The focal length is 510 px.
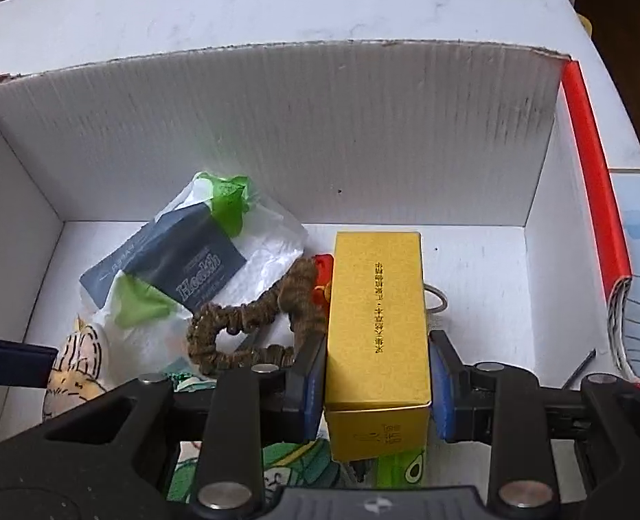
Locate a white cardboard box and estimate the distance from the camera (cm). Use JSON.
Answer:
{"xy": [272, 126], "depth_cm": 21.5}

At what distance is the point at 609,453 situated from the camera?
2.53 inches

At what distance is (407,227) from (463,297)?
0.157 feet

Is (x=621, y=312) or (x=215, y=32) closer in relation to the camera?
(x=621, y=312)

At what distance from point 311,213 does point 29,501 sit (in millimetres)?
217

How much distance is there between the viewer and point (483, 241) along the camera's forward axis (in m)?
0.246

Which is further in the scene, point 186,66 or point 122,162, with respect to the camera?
point 122,162

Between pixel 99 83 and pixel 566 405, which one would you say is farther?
pixel 99 83

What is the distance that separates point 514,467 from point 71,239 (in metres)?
0.291

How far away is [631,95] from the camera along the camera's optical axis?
4.189 feet

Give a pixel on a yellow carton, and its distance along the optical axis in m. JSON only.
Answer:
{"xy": [378, 320], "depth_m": 0.140}

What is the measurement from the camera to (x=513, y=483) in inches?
2.34

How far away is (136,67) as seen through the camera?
196mm

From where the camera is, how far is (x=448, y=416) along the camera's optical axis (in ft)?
0.320

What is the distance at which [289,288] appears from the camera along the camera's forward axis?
21.3 cm

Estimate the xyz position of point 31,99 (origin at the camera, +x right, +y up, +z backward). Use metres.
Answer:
(-0.142, 0.074, -0.213)

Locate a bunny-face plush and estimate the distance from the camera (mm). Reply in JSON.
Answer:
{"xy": [73, 368], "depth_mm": 184}

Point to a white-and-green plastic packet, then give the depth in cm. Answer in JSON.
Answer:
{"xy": [183, 264], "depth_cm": 21.3}

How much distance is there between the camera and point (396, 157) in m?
0.220

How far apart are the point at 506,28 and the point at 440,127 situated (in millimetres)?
203

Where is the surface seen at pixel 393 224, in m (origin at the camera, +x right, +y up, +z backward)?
(0.037, 0.018, -0.259)

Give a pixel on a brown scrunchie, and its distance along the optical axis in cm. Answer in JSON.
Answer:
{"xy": [244, 327], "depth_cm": 21.3}
